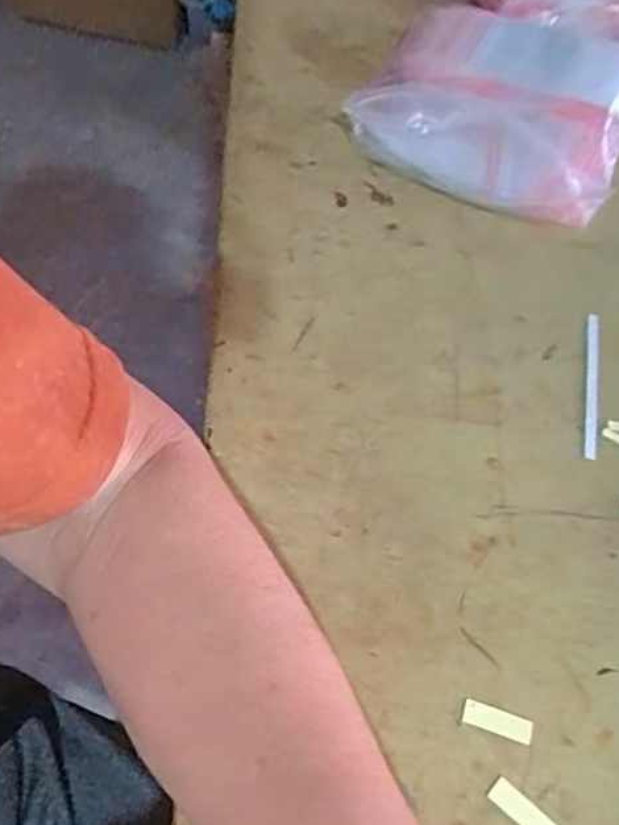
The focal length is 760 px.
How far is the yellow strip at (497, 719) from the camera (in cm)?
30.3
